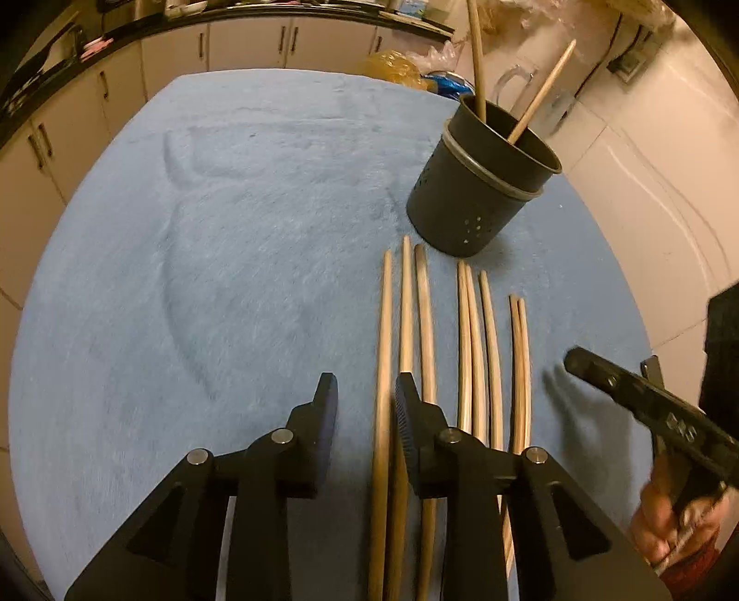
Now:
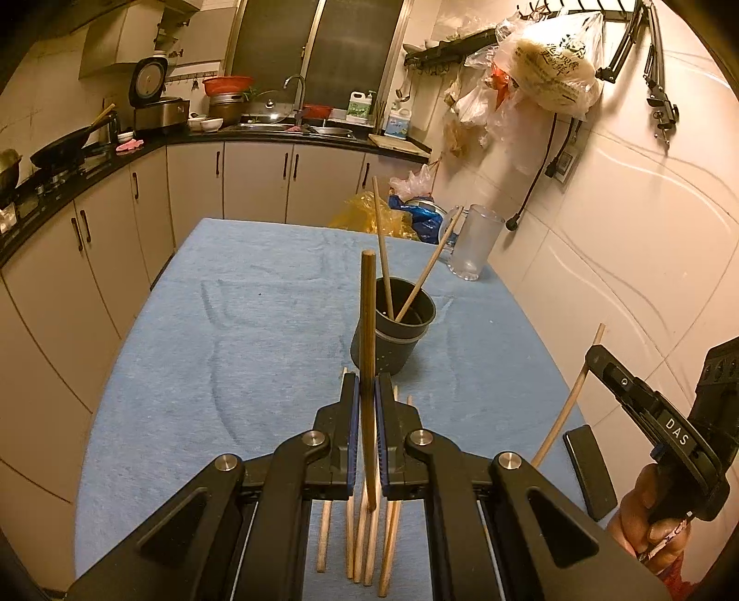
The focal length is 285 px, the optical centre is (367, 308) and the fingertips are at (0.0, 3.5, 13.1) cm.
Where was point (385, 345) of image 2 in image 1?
[486, 193]
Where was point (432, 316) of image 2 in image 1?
[557, 164]
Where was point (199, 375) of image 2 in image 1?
[142, 268]
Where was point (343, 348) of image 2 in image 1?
[395, 207]
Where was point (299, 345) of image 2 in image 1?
[320, 200]
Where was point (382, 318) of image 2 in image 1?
[493, 137]
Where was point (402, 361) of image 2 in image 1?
[492, 234]
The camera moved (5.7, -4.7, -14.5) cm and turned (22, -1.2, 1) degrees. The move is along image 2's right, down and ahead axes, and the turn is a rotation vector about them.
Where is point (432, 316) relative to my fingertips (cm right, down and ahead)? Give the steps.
Same point in image 1: (557, 164)
Lens distortion: too large to triangulate
Depth by eye ~ 30.7 cm
Right of the camera ~ 7.2 cm
Down from the camera ~ 0.8 cm
Offset = (right, down, depth) - fingertips = (7.2, 0.8, 30.7) - (0.0, 3.5, 13.1) = (7.2, -2.7, 17.6) cm
Between the fingers? no
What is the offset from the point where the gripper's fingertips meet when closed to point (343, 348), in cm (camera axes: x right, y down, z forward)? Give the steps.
Same point in image 1: (395, 207)
Lens distortion: small
With the camera's turn undone = (395, 207) rotated by (-22, 1.2, -1) degrees = (399, 320)
Parallax in x = 399 - 343 = 56 px
Pixels from centre = 399 - 367 = 32 px
Depth = (focal length * move right - pixels from centre * move ahead) / parallax = (285 * 5.7 - 32 * (-14.5)) / 56 = (1624.5 - (-464)) / 56 = 2088.5 / 56 = 37.3 cm
Right of the camera = (x - centre x) * depth / focal length = (343 - 367) * 37.3 / 285 = -3.1 cm
Down from the camera = (y - centre y) * depth / focal length = (348 - 308) * 37.3 / 285 = 5.2 cm
Offset = (right, down, depth) - fingertips = (-3.1, 5.2, 37.3) - (0.0, 3.5, 13.1) = (-3.1, 1.7, 24.2) cm
Between the fingers? no
